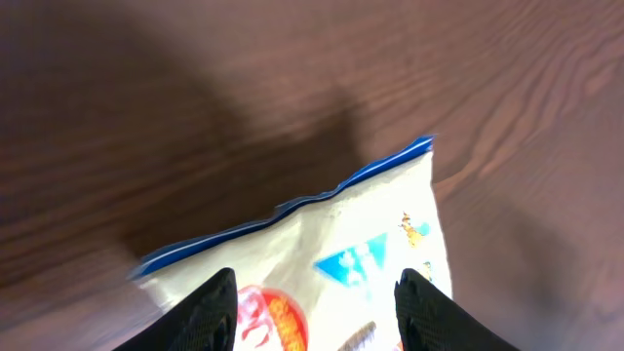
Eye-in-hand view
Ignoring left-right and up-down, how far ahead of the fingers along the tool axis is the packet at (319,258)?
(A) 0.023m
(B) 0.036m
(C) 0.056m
(A) 0.023m
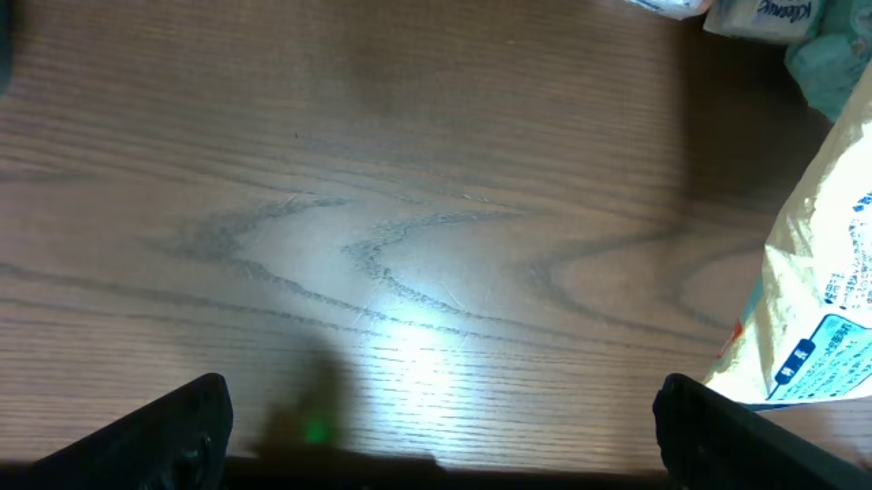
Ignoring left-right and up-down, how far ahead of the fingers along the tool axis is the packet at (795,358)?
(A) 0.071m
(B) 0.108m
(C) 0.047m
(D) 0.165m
(A) 0.071m
